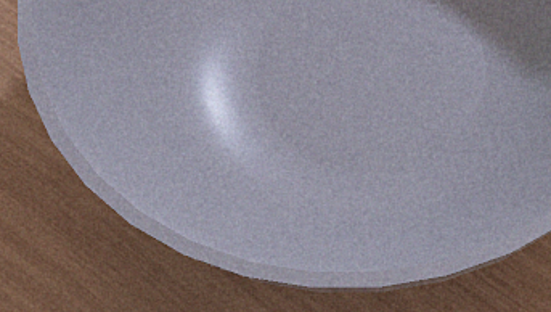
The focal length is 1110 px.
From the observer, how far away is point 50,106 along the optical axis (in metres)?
0.232

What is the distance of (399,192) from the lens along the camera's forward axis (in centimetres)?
26.1

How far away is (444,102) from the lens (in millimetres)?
270

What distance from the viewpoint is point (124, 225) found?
0.272 metres

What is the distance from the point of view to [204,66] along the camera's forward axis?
280mm
